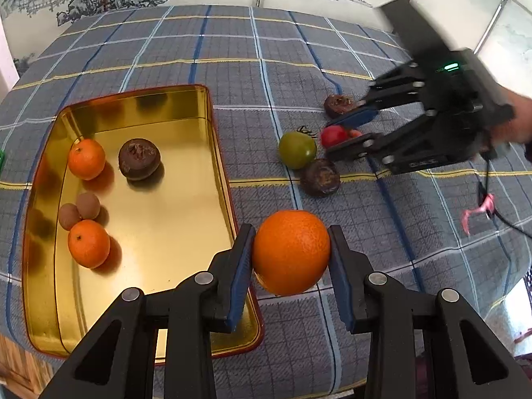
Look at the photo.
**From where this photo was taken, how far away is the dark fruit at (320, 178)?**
22.8 centimetres

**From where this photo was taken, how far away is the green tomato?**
23.9 centimetres

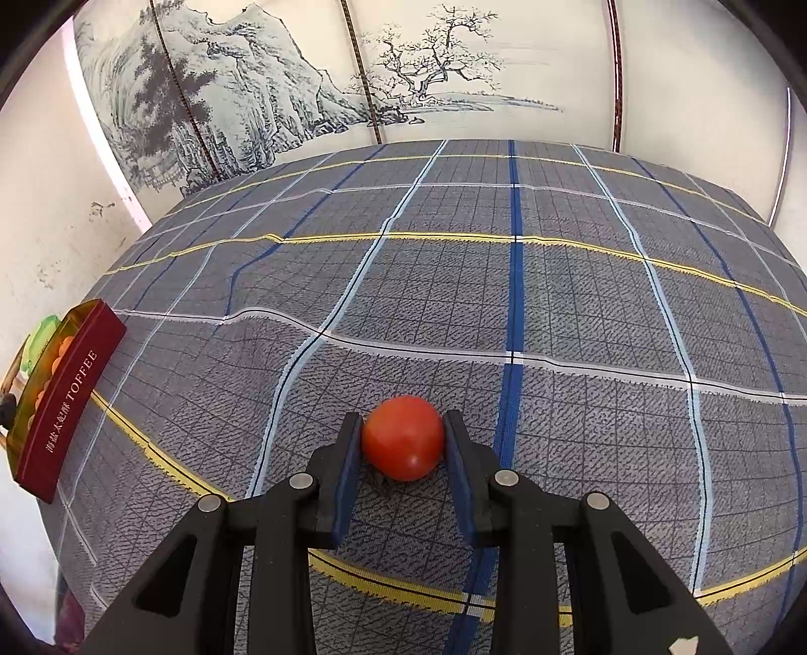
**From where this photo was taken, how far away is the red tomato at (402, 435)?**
10.3 centimetres

